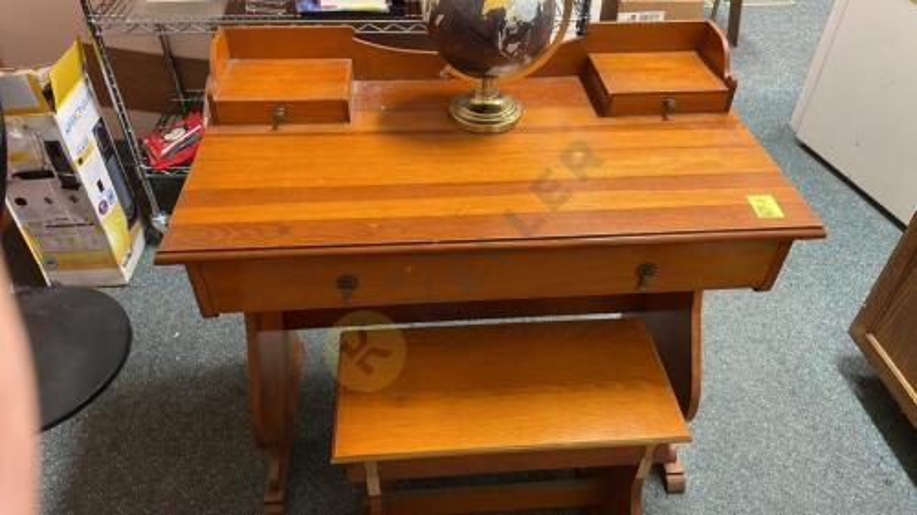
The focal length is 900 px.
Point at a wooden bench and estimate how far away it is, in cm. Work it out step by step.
Pixel: (505, 415)
Endpoints: (336, 418), (677, 411)
Size in the image = √((677 − 336)² + (418 − 411)²) = 341 px
Actual size ≈ 62.7 cm
Depth = focal length × actual size ÷ size in the image = 900 × 62.7 ÷ 341 = 165.5 cm
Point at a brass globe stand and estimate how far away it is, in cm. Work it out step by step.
Pixel: (485, 109)
Endpoints: (450, 107), (521, 110)
Size in the image = √((521 − 450)² + (110 − 107)²) = 71 px
Actual size ≈ 13.0 cm
Depth = focal length × actual size ÷ size in the image = 900 × 13.0 ÷ 71 = 164.8 cm
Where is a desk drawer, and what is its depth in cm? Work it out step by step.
Pixel: (481, 273)
Endpoints: (195, 284), (778, 262)
Size in the image = √((778 − 195)² + (284 − 262)²) = 583 px
Actual size ≈ 96.4 cm
Depth = focal length × actual size ÷ size in the image = 900 × 96.4 ÷ 583 = 148.8 cm
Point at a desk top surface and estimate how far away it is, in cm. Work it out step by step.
Pixel: (477, 182)
Endpoints: (186, 187), (780, 176)
Size in the image = √((780 − 186)² + (187 − 176)²) = 594 px
Actual size ≈ 100.1 cm
Depth = focal length × actual size ÷ size in the image = 900 × 100.1 ÷ 594 = 151.7 cm
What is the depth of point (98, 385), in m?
2.060
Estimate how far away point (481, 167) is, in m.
1.552
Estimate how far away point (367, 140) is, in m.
1.605
